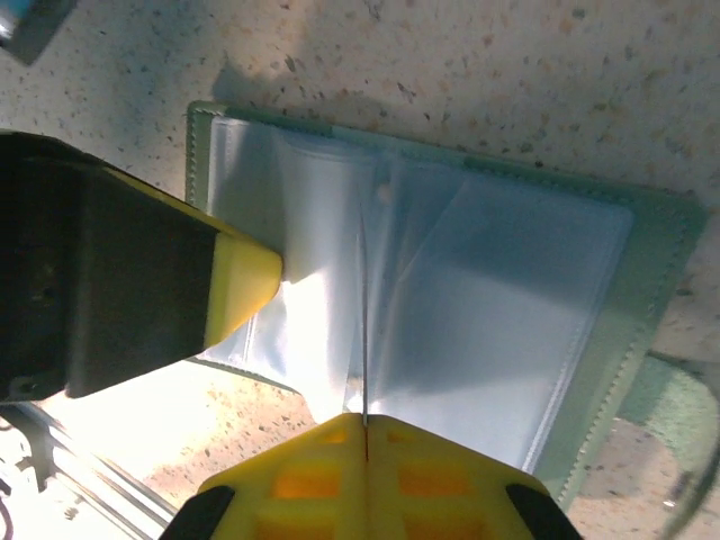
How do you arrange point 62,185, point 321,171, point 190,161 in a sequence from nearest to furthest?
1. point 62,185
2. point 321,171
3. point 190,161

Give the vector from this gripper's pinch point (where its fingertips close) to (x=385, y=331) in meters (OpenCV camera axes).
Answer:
(0.006, -0.017, 0.048)

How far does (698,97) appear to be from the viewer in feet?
0.32

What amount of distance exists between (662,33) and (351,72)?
0.08 metres

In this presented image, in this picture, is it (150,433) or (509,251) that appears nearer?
(509,251)

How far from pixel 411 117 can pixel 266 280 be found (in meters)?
0.07

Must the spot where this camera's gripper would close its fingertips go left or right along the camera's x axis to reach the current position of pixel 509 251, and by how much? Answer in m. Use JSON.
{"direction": "right", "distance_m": 0.039}

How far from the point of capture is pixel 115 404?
258 mm

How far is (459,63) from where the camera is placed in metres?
0.12

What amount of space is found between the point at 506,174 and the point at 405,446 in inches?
3.10

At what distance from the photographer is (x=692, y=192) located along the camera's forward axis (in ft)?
0.34

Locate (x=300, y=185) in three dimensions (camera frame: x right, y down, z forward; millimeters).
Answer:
(-20, -30, 146)

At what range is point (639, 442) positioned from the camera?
12.7cm

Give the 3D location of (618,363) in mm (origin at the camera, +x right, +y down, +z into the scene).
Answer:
(72, 25, 122)

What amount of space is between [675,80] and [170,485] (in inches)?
11.64

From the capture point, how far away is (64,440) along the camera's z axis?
30.7cm

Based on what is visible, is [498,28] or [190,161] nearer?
[498,28]

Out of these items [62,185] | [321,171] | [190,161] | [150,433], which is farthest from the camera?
[150,433]

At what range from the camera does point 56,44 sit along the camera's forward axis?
0.602 ft

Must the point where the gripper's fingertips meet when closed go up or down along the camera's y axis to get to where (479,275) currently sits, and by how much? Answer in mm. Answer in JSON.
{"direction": "up", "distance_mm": 34}

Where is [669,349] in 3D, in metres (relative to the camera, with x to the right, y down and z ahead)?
(0.082, 0.020, 0.115)

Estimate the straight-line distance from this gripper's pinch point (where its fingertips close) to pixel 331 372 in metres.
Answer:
0.07

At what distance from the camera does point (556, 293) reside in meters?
0.12

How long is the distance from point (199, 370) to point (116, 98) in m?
0.12

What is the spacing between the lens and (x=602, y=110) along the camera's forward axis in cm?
10.6

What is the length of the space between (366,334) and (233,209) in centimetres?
6.9
